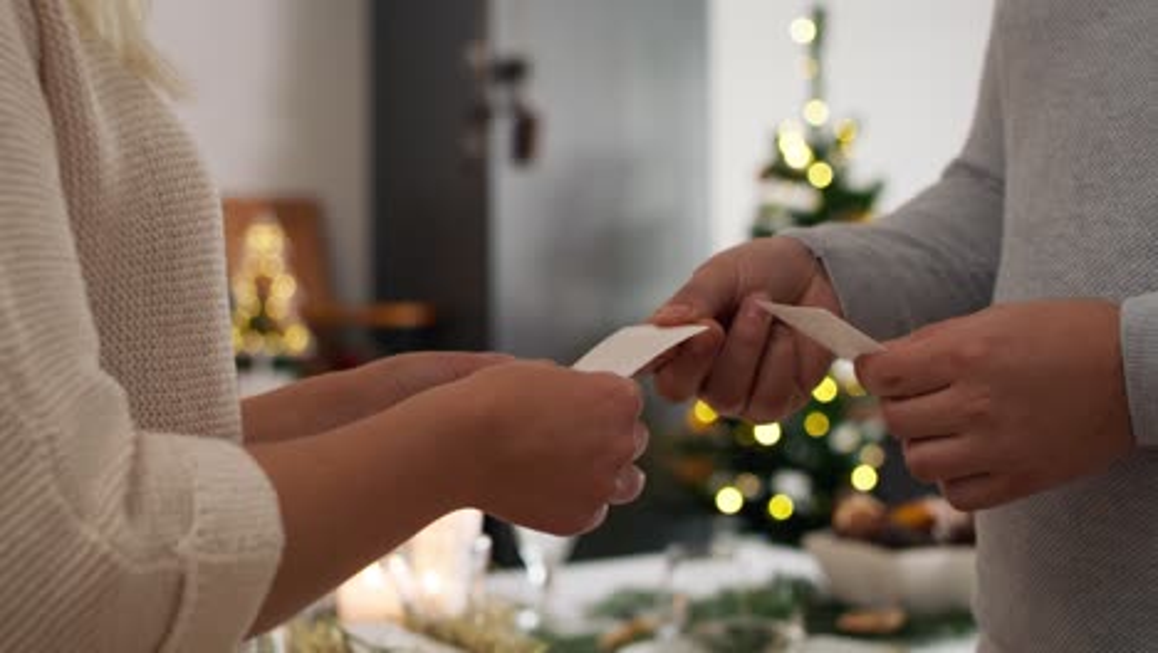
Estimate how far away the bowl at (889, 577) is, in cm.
167.6
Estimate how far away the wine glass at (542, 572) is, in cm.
151.6
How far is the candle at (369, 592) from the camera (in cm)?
136.1
